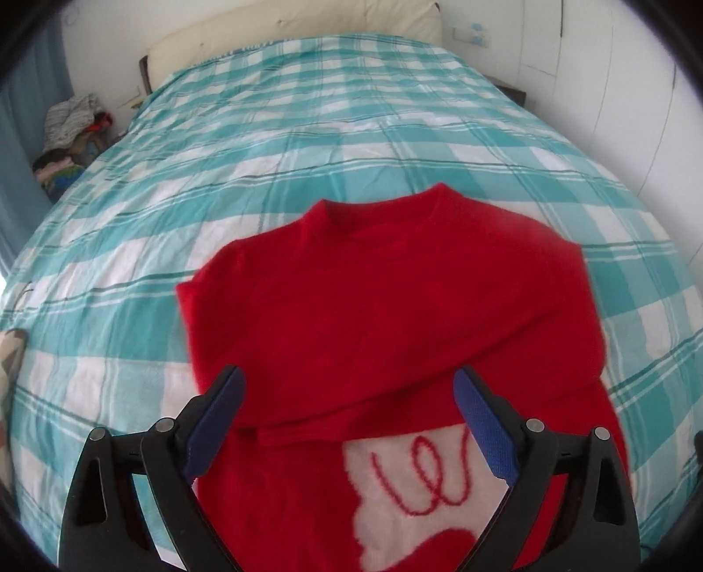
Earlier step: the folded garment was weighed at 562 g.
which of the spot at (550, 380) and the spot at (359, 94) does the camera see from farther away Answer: The spot at (359, 94).
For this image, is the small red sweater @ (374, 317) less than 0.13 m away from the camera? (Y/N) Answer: N.
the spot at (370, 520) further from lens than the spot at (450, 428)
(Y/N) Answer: N.
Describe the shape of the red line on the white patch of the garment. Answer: A looping, cursive-like squiggle
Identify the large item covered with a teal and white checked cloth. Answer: It is a bed.
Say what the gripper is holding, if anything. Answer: Nothing clearly held
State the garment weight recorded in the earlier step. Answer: 562 g
